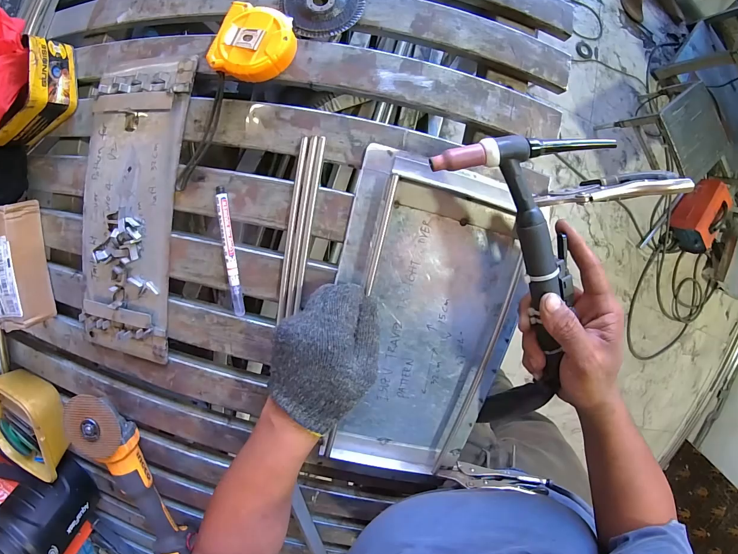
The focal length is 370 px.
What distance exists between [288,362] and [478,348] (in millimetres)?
211

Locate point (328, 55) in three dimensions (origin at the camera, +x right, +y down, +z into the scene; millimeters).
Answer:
(-37, -223, 318)

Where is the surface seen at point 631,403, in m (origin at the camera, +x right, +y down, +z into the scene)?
(1.355, 0.601, 1.440)

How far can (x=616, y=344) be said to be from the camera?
0.260 meters

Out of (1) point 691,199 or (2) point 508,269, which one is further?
(1) point 691,199

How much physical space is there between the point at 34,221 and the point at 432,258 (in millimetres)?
500

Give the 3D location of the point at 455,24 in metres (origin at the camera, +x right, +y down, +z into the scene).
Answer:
(0.093, -0.263, 0.308)

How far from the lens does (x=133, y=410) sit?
0.416m

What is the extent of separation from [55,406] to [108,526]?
0.346 m

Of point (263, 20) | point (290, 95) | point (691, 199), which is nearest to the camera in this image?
point (263, 20)

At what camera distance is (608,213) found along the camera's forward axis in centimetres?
123.5

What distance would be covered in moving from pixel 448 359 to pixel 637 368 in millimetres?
1621

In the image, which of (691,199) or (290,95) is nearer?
(290,95)

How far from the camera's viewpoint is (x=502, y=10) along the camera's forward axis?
1.031 ft

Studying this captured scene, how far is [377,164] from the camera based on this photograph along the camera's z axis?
342mm

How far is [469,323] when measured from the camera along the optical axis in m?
0.383

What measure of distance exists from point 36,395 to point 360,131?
57.8 centimetres

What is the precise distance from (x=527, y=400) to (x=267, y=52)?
0.423 metres

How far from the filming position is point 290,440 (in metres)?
0.312

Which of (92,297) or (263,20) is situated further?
(92,297)

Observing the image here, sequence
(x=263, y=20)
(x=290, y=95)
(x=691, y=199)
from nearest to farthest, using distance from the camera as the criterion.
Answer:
(x=263, y=20), (x=290, y=95), (x=691, y=199)

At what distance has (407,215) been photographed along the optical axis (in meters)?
0.354

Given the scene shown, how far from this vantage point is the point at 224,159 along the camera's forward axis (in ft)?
3.808
